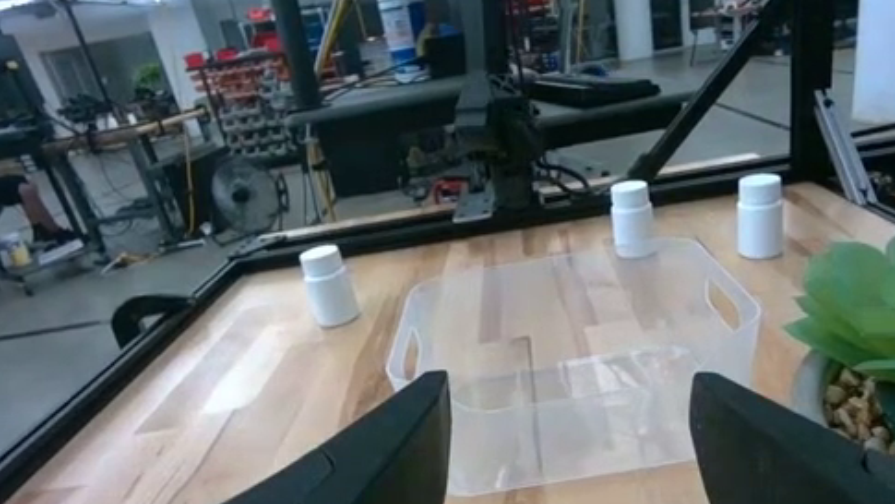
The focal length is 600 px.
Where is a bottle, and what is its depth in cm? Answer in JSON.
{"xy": [325, 276], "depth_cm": 58.7}
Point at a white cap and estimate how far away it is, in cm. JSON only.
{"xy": [761, 187], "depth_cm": 62.6}
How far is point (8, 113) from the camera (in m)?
3.440
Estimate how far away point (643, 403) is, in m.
0.347
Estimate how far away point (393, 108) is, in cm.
107.1
